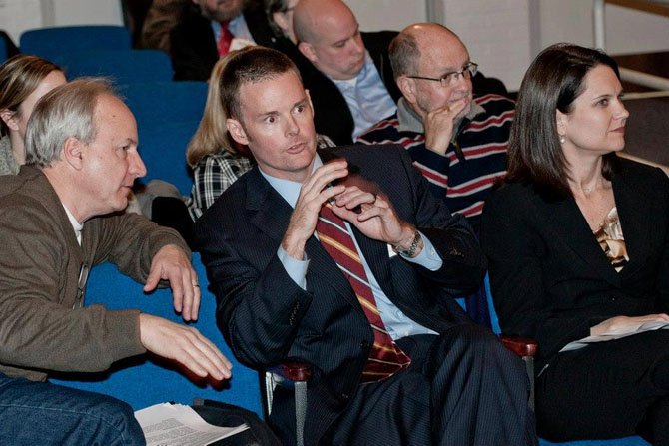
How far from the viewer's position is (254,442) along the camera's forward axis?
3.81 meters

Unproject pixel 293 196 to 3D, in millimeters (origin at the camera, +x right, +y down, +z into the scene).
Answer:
(-109, -71, 4598)

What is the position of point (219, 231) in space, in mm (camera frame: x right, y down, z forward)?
(-296, 23, 4498)

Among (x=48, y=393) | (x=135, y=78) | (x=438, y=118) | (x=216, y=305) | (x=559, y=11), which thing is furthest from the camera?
(x=559, y=11)

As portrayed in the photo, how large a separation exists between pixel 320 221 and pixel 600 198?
90 centimetres

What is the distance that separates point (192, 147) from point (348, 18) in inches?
67.4

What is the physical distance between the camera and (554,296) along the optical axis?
478 centimetres

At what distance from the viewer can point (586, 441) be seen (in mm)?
4341

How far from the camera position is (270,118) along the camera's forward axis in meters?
4.50

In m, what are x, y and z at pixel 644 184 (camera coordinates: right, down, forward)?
(0.88, -0.11, 4.97)

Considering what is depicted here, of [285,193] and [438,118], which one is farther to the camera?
[438,118]

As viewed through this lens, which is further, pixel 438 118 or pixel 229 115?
pixel 438 118

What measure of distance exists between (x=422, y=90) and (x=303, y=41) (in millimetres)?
1392

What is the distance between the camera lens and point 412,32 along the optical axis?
625 centimetres

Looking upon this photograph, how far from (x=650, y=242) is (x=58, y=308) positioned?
1.86 meters

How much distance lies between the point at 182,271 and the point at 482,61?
803cm

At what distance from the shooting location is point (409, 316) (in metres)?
4.48

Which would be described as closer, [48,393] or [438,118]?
[48,393]

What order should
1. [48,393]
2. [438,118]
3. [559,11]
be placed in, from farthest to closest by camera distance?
1. [559,11]
2. [438,118]
3. [48,393]

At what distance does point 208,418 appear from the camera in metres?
4.06

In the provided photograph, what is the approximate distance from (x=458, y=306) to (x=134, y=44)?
22.6ft

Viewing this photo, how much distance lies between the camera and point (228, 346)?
4.52 m
